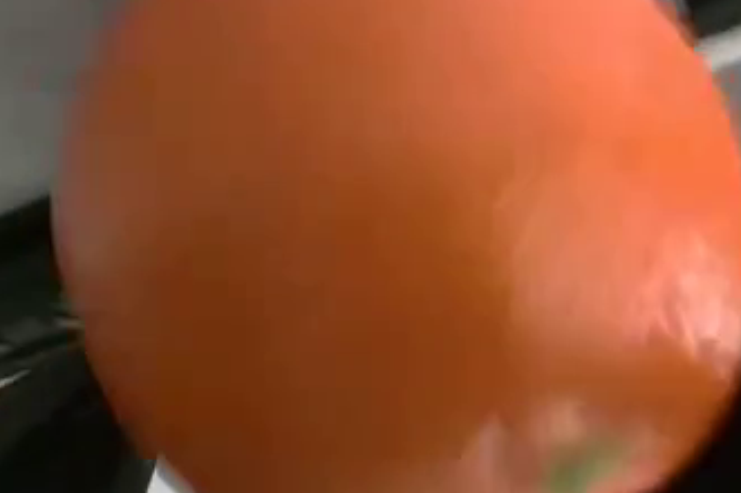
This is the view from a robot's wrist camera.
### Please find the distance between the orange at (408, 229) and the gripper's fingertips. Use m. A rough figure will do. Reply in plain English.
About 0.05 meters straight-line.

